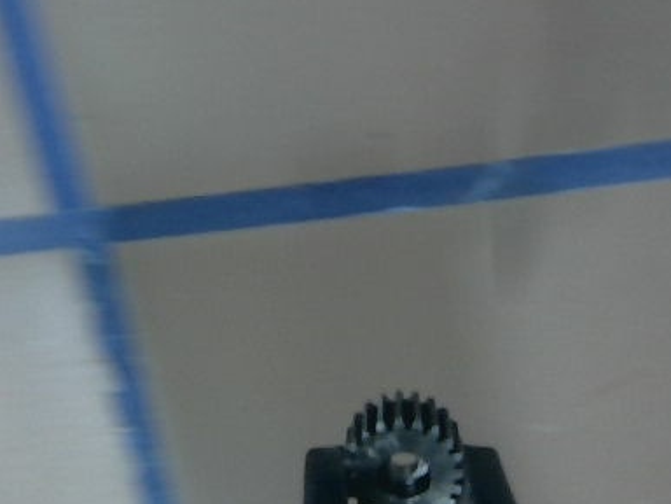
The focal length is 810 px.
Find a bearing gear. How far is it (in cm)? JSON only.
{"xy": [401, 443], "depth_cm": 14.7}
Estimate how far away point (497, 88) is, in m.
0.197
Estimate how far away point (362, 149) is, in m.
0.201
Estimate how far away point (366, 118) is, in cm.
19.9
